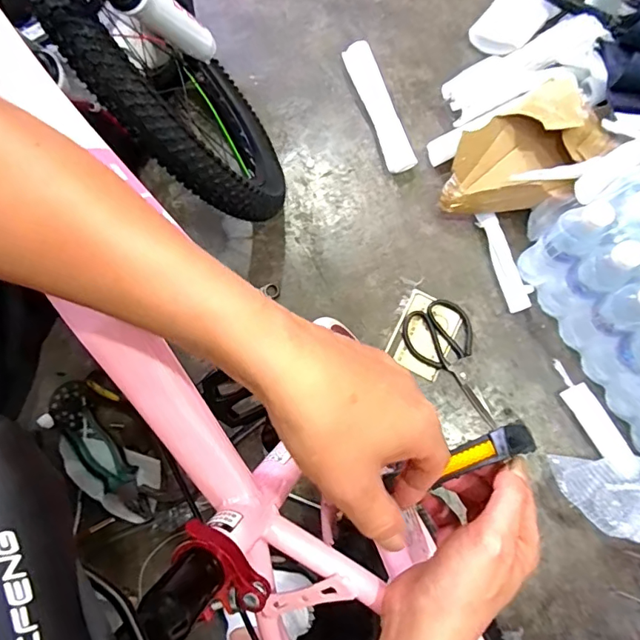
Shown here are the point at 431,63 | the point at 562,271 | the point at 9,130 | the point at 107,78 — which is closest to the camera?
the point at 9,130

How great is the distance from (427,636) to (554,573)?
55.6cm

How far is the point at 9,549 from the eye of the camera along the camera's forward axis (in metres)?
0.167

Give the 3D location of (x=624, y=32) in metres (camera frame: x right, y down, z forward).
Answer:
(0.483, -0.456, 0.778)

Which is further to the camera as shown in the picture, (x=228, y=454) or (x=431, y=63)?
(x=431, y=63)

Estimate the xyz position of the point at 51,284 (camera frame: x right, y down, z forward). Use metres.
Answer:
(-0.125, -0.017, 0.224)

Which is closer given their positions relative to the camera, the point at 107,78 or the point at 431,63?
the point at 107,78

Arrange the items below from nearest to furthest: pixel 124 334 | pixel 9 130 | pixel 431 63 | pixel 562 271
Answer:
pixel 9 130 < pixel 124 334 < pixel 562 271 < pixel 431 63

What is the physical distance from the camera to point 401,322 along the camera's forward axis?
2.629ft

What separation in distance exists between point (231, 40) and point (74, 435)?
0.776 m

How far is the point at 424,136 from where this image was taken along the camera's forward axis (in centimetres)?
89.6

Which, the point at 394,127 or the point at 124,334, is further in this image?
the point at 394,127

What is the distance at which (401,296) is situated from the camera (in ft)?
2.664

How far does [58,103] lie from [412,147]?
0.677 m

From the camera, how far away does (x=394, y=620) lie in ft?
0.984

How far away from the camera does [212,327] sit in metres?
0.214

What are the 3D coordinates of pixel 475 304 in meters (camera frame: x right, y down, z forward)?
(0.264, -0.027, 0.820)

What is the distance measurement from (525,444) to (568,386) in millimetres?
503

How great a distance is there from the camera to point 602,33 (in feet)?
2.771

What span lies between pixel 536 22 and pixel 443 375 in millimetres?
685

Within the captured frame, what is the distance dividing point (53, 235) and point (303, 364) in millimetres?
123

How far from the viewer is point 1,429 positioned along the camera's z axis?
0.193 meters

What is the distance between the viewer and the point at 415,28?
95.9cm
